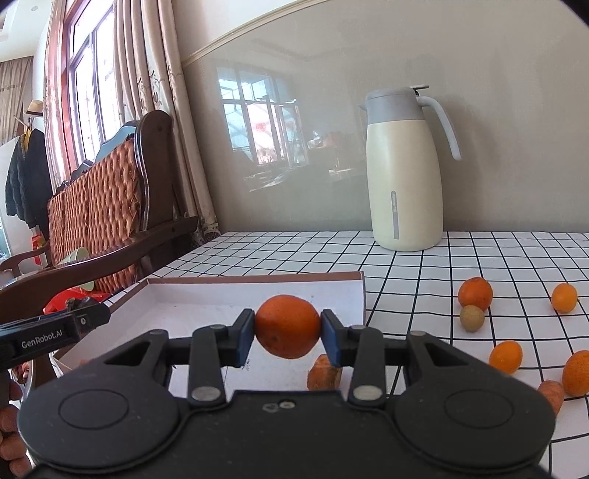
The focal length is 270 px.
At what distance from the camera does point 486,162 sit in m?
0.412

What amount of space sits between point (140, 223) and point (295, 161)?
1.470 feet

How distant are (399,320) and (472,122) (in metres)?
0.414

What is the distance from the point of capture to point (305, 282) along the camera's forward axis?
329 mm

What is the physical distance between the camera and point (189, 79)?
2.226 feet

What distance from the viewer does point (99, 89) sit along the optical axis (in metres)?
1.130

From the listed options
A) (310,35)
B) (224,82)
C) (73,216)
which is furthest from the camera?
(73,216)

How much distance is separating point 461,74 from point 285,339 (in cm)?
56.3

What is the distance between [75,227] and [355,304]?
1.308 metres

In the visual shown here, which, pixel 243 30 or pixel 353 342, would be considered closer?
pixel 353 342

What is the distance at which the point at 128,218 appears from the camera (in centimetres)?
67.9

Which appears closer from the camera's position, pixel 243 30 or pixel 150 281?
pixel 150 281

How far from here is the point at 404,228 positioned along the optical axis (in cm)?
41.7

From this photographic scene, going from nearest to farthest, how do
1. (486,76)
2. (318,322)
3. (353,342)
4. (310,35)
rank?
(353,342), (318,322), (486,76), (310,35)

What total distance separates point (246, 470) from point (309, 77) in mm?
652

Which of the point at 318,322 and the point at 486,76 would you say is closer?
the point at 318,322

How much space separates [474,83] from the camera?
1.190 feet

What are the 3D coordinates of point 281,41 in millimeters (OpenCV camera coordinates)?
(-17, -495, 515)

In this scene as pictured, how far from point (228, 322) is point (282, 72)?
0.558 meters

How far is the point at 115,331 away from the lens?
32.1 centimetres

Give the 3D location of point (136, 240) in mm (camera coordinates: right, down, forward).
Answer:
(-372, -27, 599)

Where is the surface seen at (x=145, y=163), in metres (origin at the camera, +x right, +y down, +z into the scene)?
(-0.385, -0.235, 0.643)

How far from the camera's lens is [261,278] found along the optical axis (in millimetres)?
344
